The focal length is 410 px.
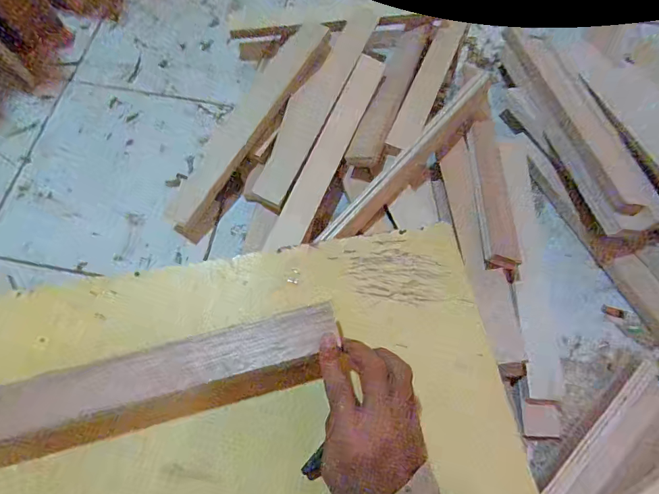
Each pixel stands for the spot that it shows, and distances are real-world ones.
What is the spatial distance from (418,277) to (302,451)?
188mm

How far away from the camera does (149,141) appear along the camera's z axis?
62.2 centimetres

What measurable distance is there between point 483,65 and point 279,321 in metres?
0.578

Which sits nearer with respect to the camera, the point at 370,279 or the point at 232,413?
the point at 232,413

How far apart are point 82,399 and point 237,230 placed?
0.950 ft

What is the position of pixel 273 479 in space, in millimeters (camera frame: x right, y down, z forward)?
(-46, 192, 340)

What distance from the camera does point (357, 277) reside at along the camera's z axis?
0.402m

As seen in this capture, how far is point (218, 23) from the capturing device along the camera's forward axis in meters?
0.705

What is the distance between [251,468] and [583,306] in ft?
1.463

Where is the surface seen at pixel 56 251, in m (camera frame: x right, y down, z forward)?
(-0.373, 0.006, 0.559)

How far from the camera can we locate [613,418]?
44.4cm

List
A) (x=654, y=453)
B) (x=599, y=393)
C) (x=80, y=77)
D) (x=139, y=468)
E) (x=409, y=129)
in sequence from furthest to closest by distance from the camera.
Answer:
(x=80, y=77) → (x=409, y=129) → (x=599, y=393) → (x=654, y=453) → (x=139, y=468)

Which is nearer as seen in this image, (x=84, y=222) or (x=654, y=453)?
(x=654, y=453)

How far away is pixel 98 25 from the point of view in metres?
0.695

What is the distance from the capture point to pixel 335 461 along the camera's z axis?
293 millimetres

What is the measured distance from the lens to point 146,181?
599mm

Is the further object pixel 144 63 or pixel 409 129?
pixel 144 63

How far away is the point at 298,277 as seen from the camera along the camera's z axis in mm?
401

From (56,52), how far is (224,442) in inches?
26.46

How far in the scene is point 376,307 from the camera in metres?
0.391

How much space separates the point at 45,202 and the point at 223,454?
0.460 metres

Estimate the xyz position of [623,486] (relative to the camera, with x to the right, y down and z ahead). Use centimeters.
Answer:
(30.0, 24.5, 42.5)

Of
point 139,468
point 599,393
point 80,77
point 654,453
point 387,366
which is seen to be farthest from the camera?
point 80,77
